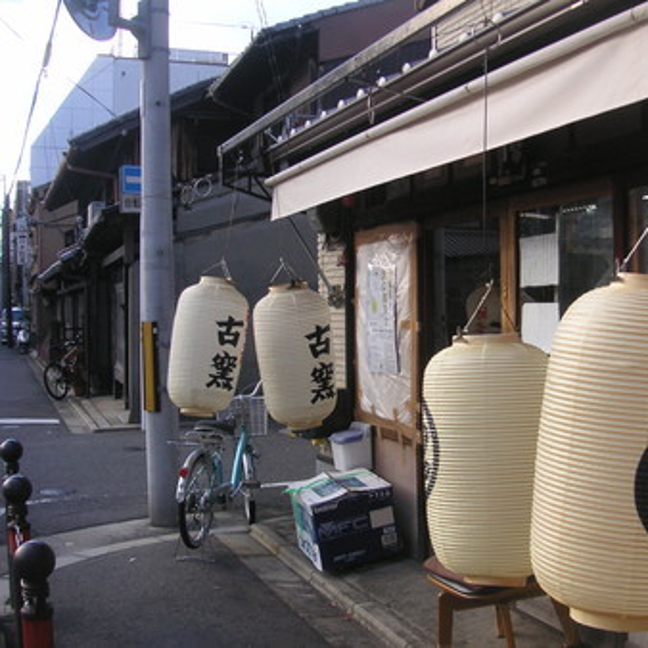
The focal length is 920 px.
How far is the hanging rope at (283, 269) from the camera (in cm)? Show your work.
Opposite edges: (281, 256), (281, 283)
Actual size ≈ 18.9 cm
Size in the image = 283 − 256 = 27 px
Depth = focal length × actual size / size in the image = 920 × 18.9 / 27 = 644.0 cm
